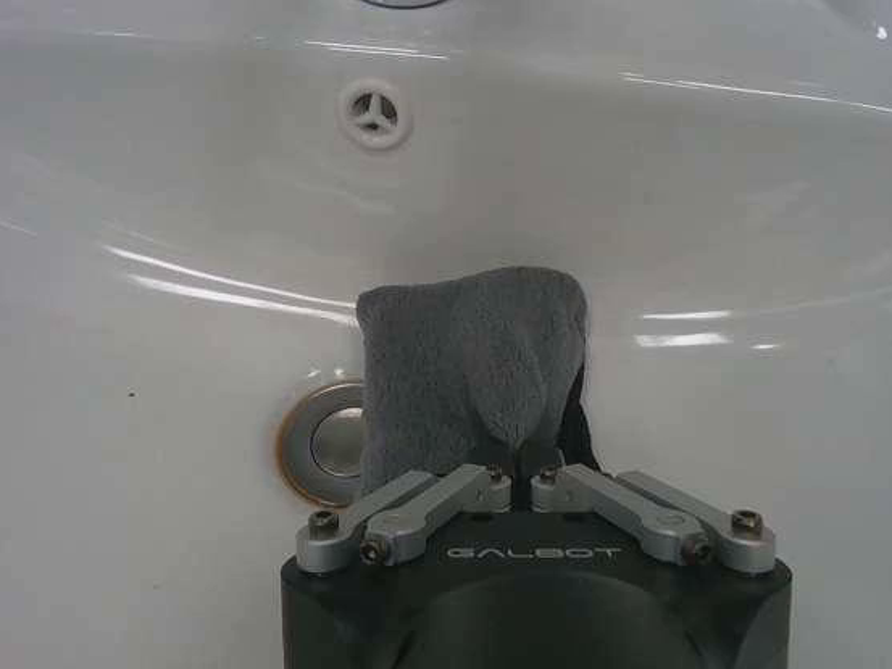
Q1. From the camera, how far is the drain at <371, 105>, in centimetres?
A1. Approx. 24.3 centimetres

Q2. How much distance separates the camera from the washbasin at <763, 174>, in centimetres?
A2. Approx. 23.9 centimetres

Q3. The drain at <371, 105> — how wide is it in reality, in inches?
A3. Approx. 1.1 inches

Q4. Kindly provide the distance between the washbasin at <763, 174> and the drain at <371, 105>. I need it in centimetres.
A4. Approx. 15.3 centimetres

